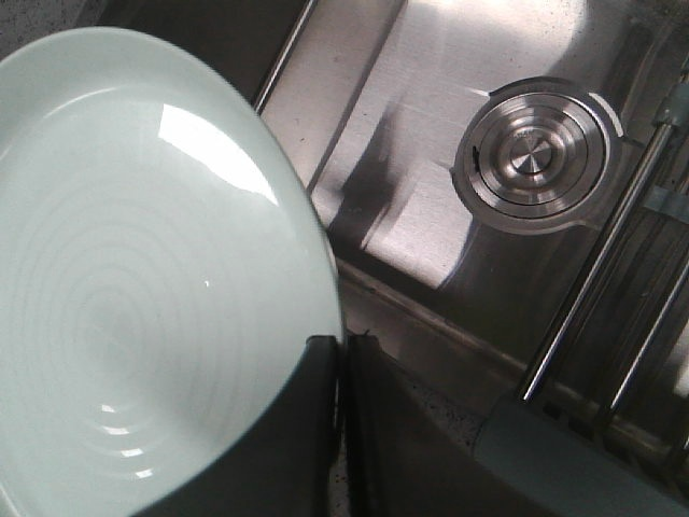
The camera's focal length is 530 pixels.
The drain lands on which side, left or right, if the image is flipped side-to-side?
=> left
Which half of a non-mirrored copy of this photo contains the drain, left or right?
=> right
